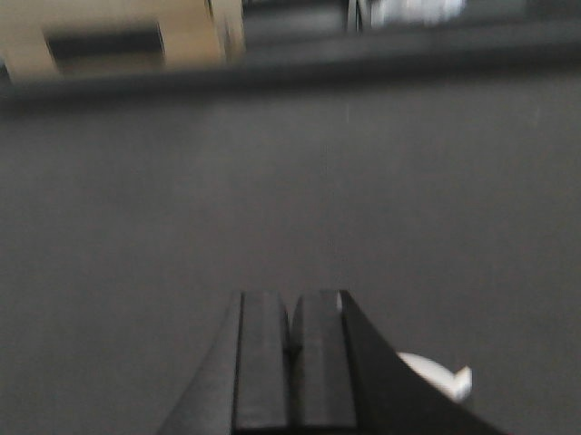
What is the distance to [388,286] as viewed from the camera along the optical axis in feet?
1.645

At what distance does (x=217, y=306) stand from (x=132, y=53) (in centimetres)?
65.0

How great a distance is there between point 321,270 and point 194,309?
0.153m

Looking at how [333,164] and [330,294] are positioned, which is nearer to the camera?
[330,294]

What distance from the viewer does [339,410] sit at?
0.078 metres

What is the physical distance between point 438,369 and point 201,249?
1.043ft

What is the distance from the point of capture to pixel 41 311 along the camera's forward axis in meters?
0.537

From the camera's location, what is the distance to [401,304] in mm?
480

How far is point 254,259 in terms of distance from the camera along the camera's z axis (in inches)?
22.10

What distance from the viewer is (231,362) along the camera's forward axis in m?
0.089

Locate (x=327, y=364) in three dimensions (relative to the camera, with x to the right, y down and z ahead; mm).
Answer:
(7, 32, 88)

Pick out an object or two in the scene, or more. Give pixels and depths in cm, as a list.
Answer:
- PVC pipe (435,373): 41.6 cm
- table (318,181): 66.9 cm

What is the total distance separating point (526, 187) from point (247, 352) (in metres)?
0.606

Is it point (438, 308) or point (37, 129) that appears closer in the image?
point (438, 308)

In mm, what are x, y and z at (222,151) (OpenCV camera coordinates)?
(-113, -87, 769)

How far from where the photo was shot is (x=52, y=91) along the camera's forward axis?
989 millimetres

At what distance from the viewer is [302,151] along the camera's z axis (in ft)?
2.420

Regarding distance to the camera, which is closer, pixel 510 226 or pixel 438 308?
pixel 438 308
